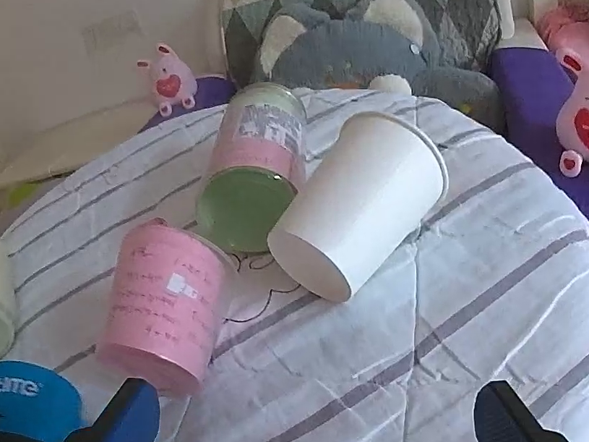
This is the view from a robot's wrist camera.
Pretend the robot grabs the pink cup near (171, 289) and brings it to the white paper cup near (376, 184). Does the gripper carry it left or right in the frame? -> right
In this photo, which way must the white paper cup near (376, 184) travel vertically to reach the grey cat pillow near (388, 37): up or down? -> up
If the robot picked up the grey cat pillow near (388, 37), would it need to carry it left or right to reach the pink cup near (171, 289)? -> left
